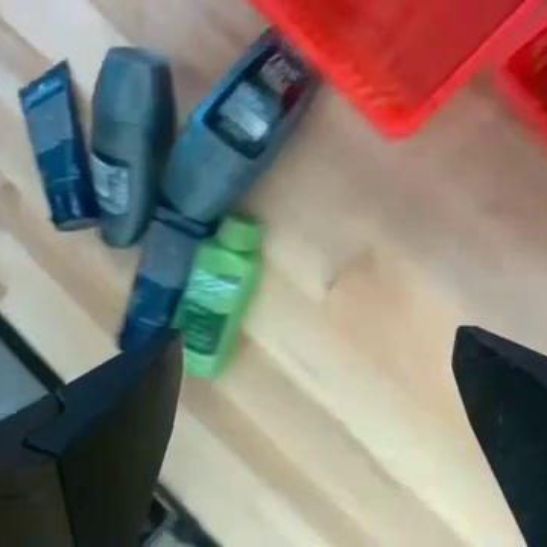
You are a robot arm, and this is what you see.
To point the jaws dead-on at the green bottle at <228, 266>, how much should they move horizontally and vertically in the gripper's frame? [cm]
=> It's 4.0 centimeters to the left and 3.6 centimeters down in the gripper's frame.
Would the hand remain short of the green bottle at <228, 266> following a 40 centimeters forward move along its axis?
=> no
